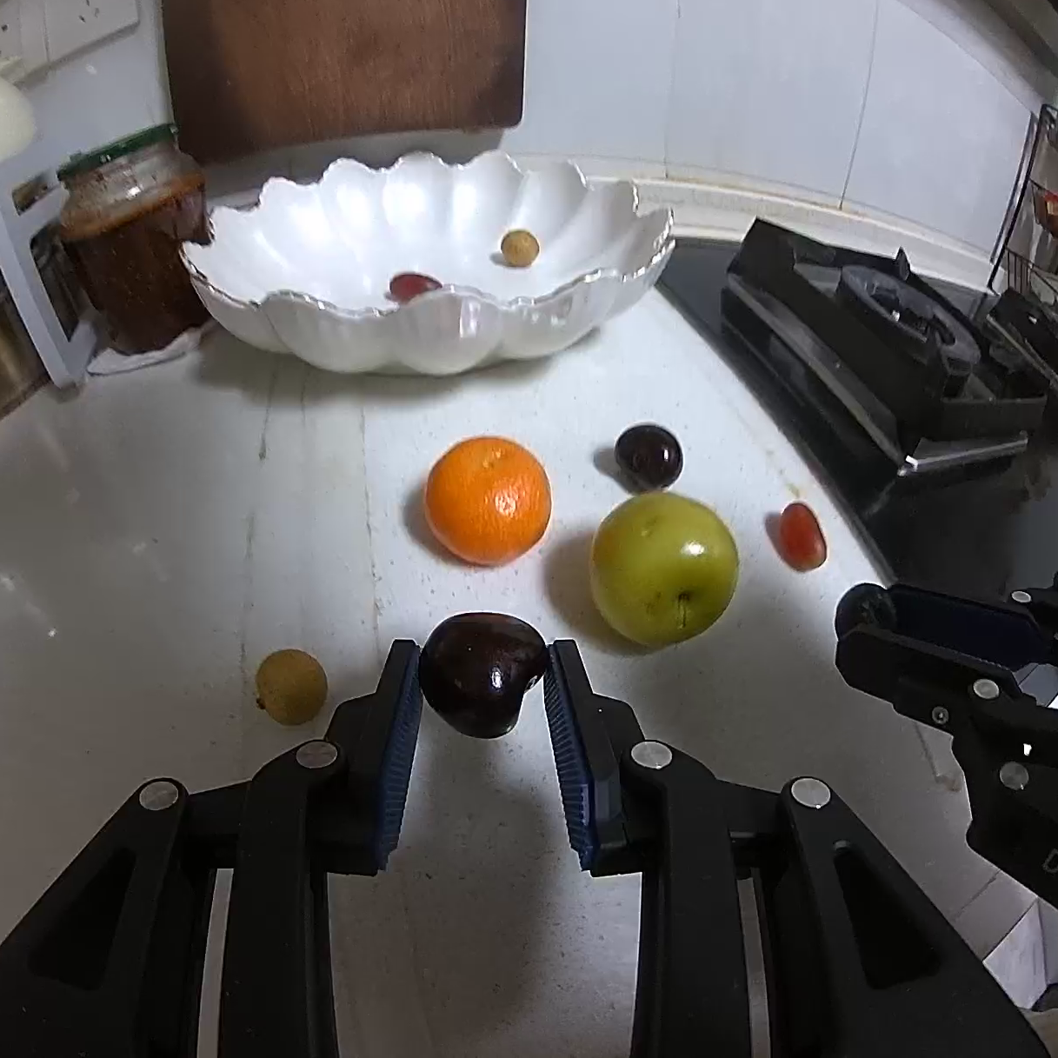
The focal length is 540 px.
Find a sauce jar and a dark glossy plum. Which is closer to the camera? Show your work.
Sauce jar: at (137, 242), depth ≈ 23.7 cm
Dark glossy plum: at (483, 682), depth ≈ 10.9 cm
Comparison: 10.9 < 23.7
Answer: dark glossy plum
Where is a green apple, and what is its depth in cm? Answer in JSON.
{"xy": [662, 567], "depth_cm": 14.6}
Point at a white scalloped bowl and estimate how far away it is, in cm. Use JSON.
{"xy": [349, 336], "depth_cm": 20.3}
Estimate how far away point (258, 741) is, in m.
0.15
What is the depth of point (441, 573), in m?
0.19
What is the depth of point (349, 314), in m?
0.19
